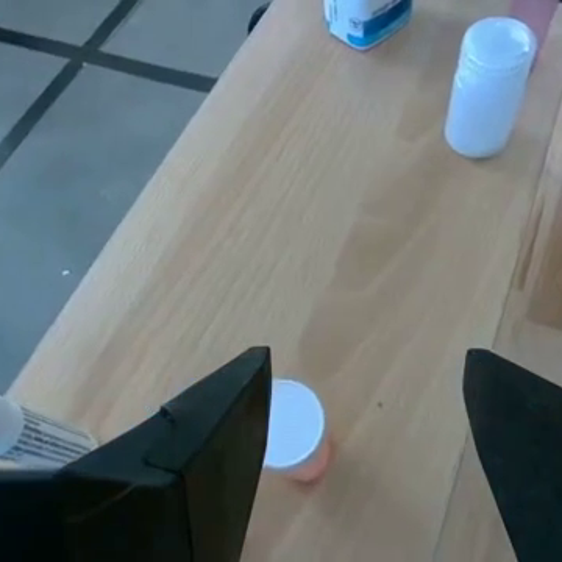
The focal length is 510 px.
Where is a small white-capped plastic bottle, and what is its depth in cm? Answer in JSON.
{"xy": [361, 33], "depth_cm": 30.1}
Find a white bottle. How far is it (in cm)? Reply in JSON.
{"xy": [500, 39], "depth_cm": 22.8}
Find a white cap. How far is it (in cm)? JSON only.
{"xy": [291, 445], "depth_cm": 14.7}
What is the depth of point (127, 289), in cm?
24.7
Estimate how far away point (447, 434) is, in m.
0.204
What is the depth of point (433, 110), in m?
0.277
